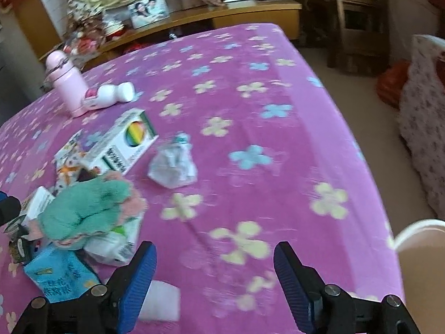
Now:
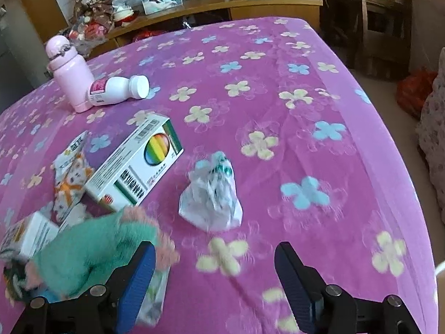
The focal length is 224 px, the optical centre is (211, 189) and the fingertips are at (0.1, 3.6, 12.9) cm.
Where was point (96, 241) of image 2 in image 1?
[85, 194]
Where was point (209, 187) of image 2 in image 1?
[171, 155]
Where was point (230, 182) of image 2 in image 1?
[184, 148]
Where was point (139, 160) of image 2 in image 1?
[121, 141]
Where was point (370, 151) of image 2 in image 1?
[313, 123]
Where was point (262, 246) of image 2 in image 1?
[213, 197]
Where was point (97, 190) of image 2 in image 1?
[88, 163]
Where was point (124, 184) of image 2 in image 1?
[109, 159]
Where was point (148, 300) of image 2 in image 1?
[122, 241]
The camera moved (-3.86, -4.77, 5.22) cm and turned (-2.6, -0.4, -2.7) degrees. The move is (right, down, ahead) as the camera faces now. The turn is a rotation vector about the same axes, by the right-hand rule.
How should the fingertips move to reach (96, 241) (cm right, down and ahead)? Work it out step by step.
Same point in image 1: (85, 194)
Lens distortion: too large to triangulate
Estimated depth: about 14.4 cm
Right of the camera: about -8.4 cm
Down from the camera: about 3.8 cm
From the fingertips = (right, down, depth) - fingertips = (-8.4, 3.8, 14.4) - (0.1, 3.6, 12.9) = (-8.5, 0.2, 1.5) cm
Between the fingers? no
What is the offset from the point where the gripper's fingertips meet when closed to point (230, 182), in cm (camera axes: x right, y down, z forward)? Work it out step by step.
Same point in image 1: (184, 148)
Lens distortion: small
With the camera's turn undone = (184, 148) rotated by (2.6, 0.4, 2.7) degrees = (188, 136)
Disparity in y = 136 - 182 = -46 px
Pixels from centre = 136 - 189 = -53 px
Depth = (focal length * move down - pixels from centre * move ahead) / disparity = (224 * (-4.77) - (-53) * 5.22) / (-46) = (-1068.48 - (-276.66)) / (-46) = -791.82 / (-46) = 17.2 cm
Right of the camera = (x - centre x) * depth / focal length = (230 - 211) * 17.2 / 224 = 1.5 cm
Down from the camera = (y - centre y) * depth / focal length = (182 - 189) * 17.2 / 224 = -0.5 cm
From the fingertips = (right, down, depth) - fingertips = (1.5, -0.5, 17.2) - (0.1, 3.6, 12.9) = (1.4, -4.1, 4.3) cm
Between the fingers? no
